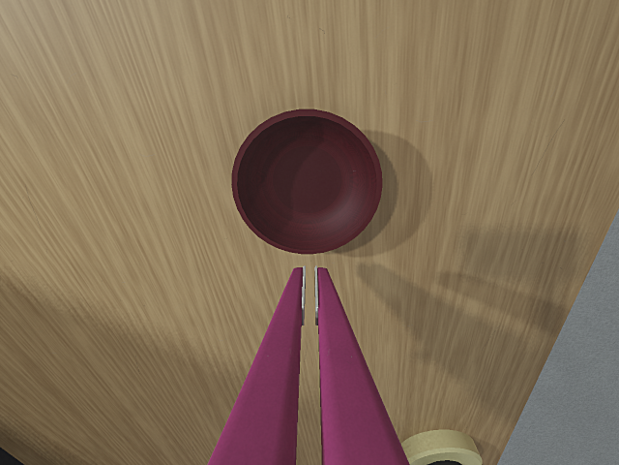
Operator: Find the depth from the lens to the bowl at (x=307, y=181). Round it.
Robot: 16 cm.
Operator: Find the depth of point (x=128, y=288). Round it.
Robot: 20 cm.
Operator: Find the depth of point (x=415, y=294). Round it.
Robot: 21 cm.
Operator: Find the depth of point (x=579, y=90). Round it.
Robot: 14 cm.
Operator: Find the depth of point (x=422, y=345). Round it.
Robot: 23 cm.
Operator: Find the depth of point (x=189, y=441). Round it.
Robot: 32 cm.
